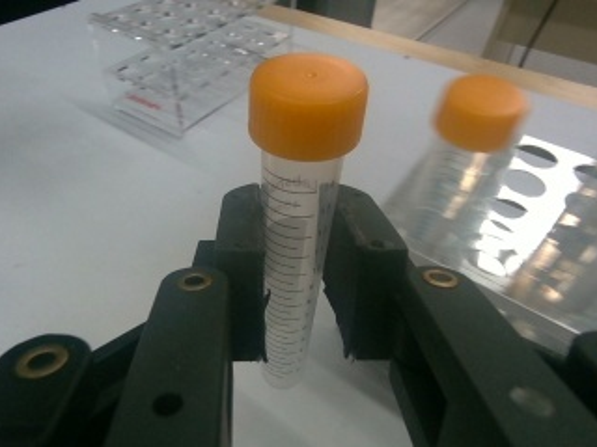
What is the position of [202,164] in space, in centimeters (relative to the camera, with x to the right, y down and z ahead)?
(-6.8, -4.1, 28.0)

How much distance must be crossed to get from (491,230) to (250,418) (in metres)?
0.121

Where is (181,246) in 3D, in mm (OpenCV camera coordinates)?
(-67, 13, 227)

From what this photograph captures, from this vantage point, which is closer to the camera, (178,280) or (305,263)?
(178,280)

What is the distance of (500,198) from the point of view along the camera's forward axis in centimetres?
16.6

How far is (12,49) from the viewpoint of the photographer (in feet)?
1.262

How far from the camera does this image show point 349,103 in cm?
6.5

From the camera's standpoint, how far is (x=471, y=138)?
10.9 cm

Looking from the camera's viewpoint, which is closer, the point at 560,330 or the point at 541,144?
the point at 560,330

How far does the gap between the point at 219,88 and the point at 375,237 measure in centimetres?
27.5

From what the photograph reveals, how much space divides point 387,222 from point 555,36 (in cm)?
154.8

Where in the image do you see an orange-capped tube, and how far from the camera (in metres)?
(299, 224), 0.084 metres

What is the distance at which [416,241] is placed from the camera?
0.145m

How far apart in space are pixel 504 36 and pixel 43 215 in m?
1.547

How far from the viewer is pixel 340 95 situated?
65 mm

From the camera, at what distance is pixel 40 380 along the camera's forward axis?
0.051 metres

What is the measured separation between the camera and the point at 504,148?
0.112 meters

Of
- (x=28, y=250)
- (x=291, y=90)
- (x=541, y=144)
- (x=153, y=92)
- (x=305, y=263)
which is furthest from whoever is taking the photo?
(x=153, y=92)
